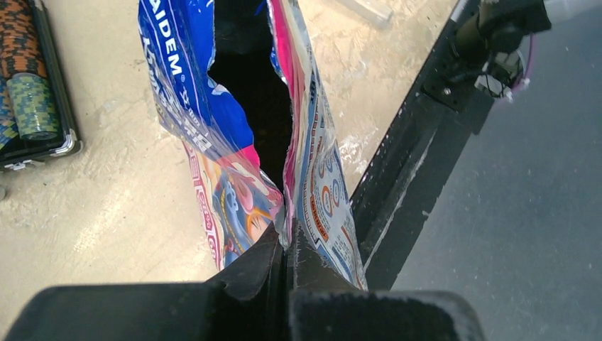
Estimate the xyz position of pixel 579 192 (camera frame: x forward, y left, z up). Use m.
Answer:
(0.477, -0.433, -0.031)

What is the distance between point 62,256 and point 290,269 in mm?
428

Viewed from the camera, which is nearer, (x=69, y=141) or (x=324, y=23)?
(x=69, y=141)

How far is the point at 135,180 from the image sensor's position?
398 millimetres

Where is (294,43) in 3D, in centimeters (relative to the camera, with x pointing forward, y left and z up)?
(10.9, 0.4, 4.7)

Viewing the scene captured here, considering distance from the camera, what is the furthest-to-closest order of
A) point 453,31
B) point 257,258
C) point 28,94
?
point 453,31 → point 28,94 → point 257,258

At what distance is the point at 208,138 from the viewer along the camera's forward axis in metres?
0.118

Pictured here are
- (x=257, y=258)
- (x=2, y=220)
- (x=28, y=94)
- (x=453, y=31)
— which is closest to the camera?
(x=257, y=258)

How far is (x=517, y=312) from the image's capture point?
0.447 meters

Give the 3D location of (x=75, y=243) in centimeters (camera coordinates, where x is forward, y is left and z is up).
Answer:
(38.3, 29.3, -8.9)

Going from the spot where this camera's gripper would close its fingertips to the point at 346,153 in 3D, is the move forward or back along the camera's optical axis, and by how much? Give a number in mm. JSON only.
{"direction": "forward", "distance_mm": 290}

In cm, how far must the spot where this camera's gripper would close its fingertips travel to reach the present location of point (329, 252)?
2.9

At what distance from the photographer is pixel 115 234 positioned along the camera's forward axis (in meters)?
0.390

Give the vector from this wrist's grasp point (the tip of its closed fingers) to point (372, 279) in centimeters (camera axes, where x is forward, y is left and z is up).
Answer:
(27.4, -10.0, -12.3)

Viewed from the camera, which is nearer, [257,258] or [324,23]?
[257,258]

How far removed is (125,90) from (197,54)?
37.3 centimetres

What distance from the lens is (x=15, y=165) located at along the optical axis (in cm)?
34.9

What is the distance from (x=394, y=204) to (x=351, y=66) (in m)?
0.211

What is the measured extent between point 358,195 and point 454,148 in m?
0.164

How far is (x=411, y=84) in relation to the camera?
18.14 inches

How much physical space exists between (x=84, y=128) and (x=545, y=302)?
27.62 inches

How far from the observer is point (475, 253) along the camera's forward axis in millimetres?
445

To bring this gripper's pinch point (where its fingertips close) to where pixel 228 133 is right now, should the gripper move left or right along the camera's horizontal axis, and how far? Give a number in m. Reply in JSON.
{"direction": "left", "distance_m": 0.019}

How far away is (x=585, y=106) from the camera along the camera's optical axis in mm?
490

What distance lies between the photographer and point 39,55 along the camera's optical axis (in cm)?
36.7

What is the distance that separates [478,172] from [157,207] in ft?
1.508

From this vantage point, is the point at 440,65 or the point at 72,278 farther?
the point at 440,65
